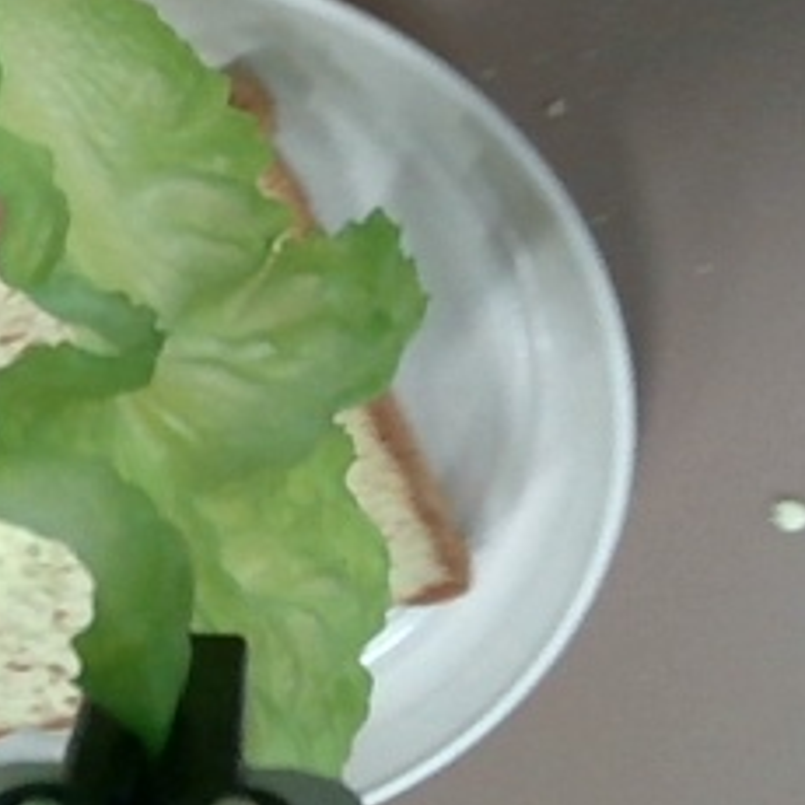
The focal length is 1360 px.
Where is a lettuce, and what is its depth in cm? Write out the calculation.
Position in the image: (169, 442)
Opposite edges: (0, 369), (425, 300)
Apparent span = √((425 - 0)² + (369 - 300)²) = 431 px
Actual span ≈ 5.3 cm
Depth = focal length · actual span / apparent span = 1360 · 5.3 / 431 = 16.7 cm
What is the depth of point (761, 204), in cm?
26.4
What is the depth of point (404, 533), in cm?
26.8
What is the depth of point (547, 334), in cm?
26.3
